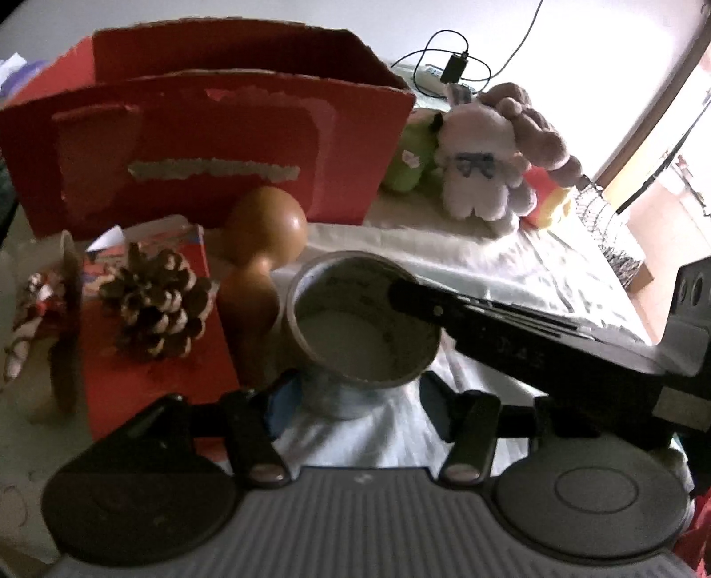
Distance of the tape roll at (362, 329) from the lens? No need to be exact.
around 8 in

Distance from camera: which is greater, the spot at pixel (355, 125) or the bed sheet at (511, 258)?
the bed sheet at (511, 258)

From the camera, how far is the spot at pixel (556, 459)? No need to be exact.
around 2 in

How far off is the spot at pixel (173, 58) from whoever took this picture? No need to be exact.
around 8 in

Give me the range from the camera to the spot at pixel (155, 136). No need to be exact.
around 5 in

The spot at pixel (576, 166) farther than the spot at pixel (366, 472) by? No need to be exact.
around 7 in

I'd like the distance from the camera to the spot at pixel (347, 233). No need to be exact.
around 9 in

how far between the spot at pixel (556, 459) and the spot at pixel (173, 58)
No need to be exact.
around 15 in

